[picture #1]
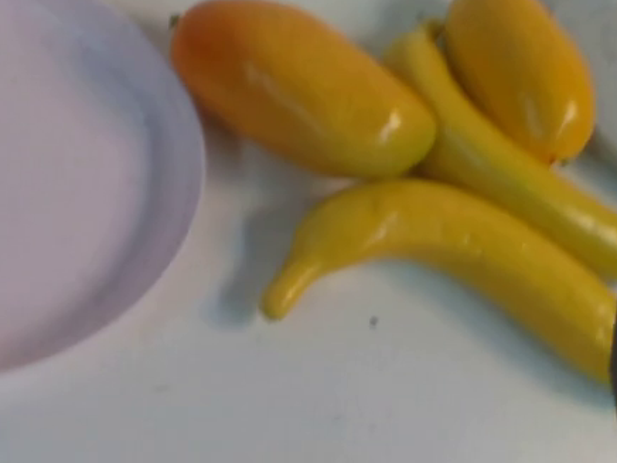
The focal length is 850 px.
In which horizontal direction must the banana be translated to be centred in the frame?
left
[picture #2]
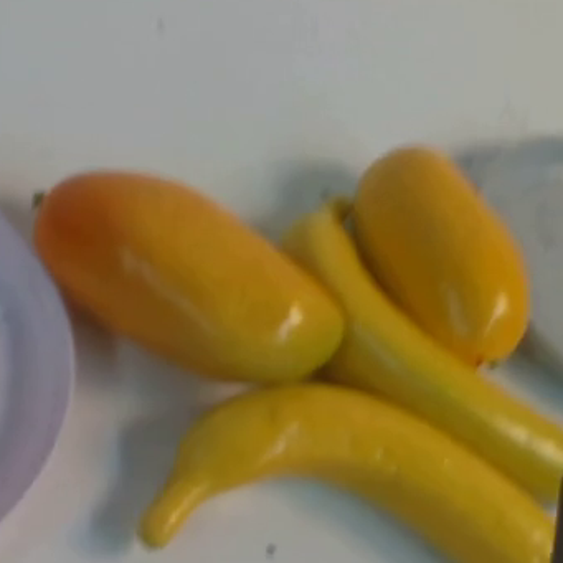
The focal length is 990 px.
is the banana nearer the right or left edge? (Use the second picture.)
right
